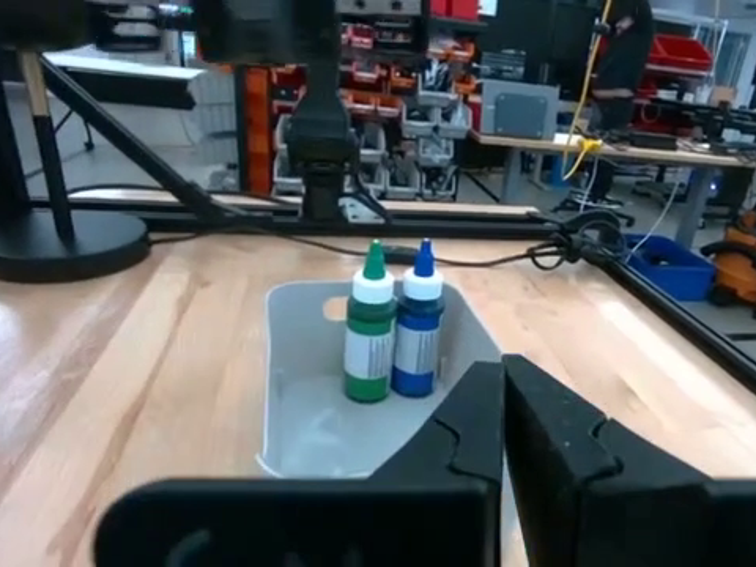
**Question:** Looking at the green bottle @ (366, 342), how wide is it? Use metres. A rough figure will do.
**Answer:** 0.03 metres

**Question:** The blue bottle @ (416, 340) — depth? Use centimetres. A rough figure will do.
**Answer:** 36 centimetres

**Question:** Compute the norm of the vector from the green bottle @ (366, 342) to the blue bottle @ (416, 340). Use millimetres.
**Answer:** 36 millimetres

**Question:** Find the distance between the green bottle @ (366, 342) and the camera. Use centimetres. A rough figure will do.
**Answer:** 34 centimetres

